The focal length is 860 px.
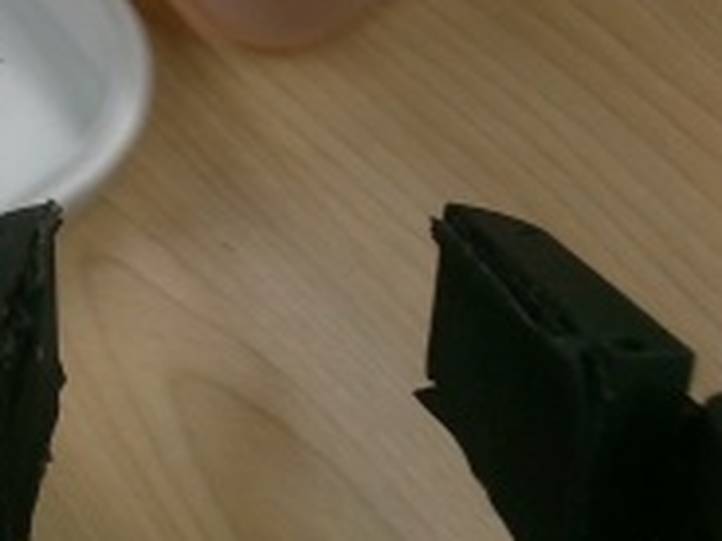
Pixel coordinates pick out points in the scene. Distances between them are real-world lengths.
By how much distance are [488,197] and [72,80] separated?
88 millimetres

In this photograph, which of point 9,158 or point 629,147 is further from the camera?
point 629,147

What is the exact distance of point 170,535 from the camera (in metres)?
0.153

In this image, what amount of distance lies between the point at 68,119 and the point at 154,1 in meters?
0.033

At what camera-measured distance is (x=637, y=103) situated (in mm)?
195

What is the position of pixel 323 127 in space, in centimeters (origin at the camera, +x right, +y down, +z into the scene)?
(-0.8, -3.0, 17.7)

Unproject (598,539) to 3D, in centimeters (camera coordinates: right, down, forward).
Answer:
(2.0, 2.3, 8.1)

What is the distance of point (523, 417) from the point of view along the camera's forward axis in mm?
87

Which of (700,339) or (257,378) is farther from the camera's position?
(700,339)

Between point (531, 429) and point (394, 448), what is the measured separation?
83 mm

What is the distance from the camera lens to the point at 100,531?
5.91 inches

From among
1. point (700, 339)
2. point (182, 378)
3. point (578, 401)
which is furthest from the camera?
point (700, 339)

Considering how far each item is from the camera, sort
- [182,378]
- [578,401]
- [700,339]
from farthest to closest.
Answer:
[700,339], [182,378], [578,401]

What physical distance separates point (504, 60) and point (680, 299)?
0.060 metres

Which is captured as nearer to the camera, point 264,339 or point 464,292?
point 464,292

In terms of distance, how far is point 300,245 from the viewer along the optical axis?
0.559ft

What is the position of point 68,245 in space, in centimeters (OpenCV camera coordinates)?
(-5.7, -0.5, 16.0)

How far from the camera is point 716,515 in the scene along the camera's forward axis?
0.072 m

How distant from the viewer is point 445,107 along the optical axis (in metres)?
0.184

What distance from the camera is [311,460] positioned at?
16.2 centimetres

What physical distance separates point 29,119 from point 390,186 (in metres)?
0.075

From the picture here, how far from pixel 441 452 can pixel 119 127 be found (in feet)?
0.281

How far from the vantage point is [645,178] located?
19.1cm
